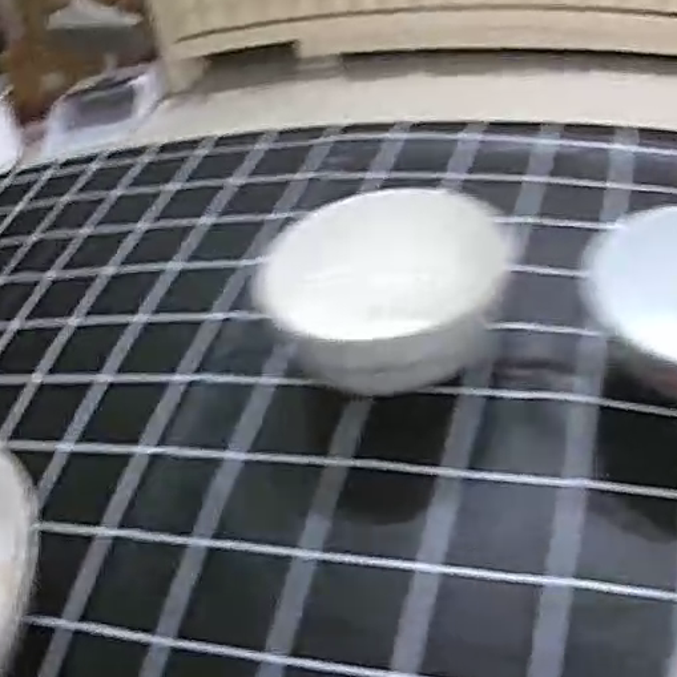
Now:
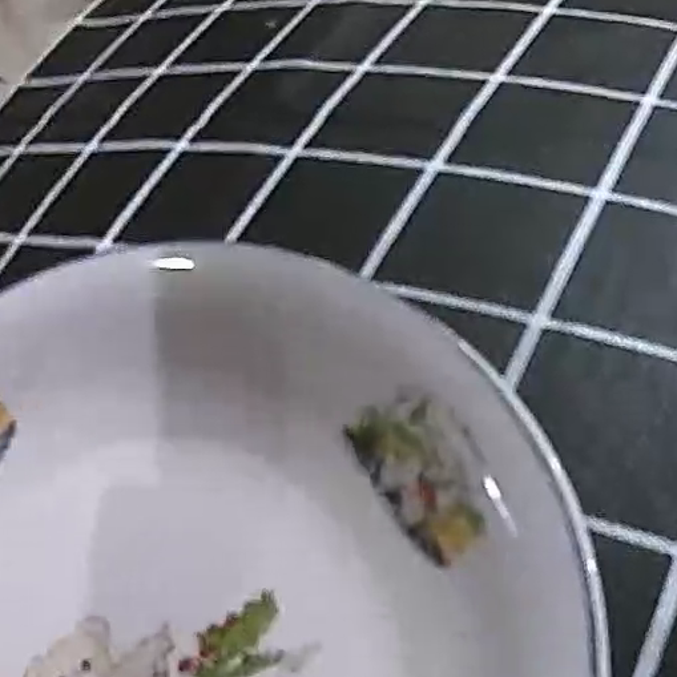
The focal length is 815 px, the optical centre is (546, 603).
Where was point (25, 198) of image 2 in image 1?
out of view
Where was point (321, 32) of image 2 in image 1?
[4, 304]
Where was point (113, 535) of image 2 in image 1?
out of view
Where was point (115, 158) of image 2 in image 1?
out of view
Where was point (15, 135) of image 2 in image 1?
out of view
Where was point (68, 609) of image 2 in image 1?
out of view
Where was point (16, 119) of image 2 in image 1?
out of view
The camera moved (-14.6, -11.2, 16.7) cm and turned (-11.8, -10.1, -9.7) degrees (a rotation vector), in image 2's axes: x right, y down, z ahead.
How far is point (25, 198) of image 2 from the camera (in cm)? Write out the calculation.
Match in image 1: out of view, so can't triangulate
Depth by eye ≈ 23.2 cm
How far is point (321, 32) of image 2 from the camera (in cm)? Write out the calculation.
Match in image 1: (4, 304)
Lens distortion: too large to triangulate
Depth by eye ≈ 24.1 cm
